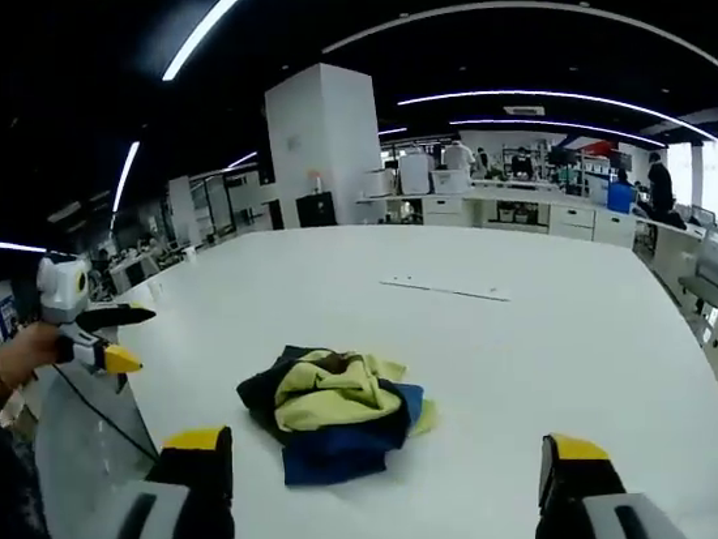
The point at x=423, y=368 lies at roughly 35 centimeters from the camera.
The range from the camera to the point at x=236, y=244 is 162 centimeters.
Looking at the point at x=612, y=326 and the point at x=317, y=174, the camera sits closer to the point at x=612, y=326.
